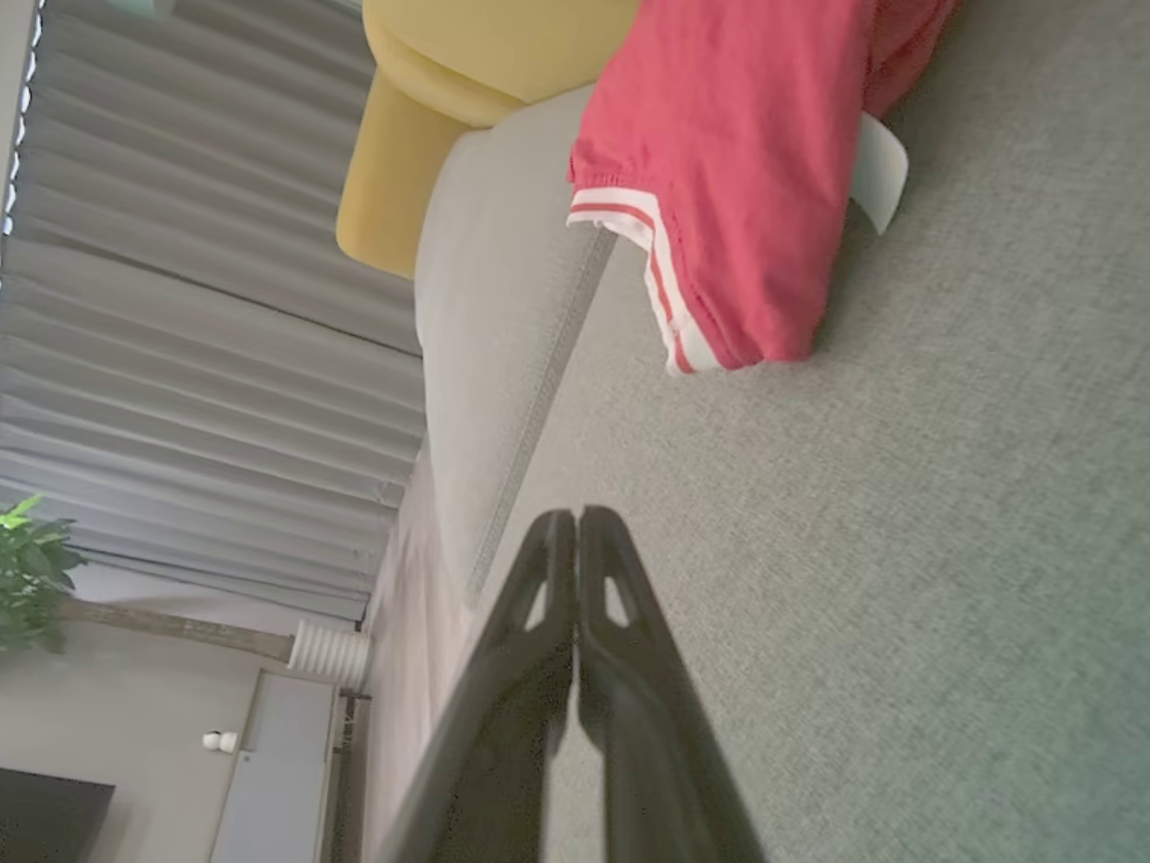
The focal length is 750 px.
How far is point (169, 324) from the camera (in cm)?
362.9
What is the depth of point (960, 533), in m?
0.155
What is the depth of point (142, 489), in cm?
388.3
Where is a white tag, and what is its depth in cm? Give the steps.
Position in the image: (883, 156)
Opposite edges: (871, 223), (887, 128)
Span in the image = sqrt((887 - 871)**2 + (223 - 128)**2) = 96 px
Physical span ~ 2.4 cm
Distance = focal length * physical span / span in the image = 750 * 2.4 / 96 = 18.8 cm
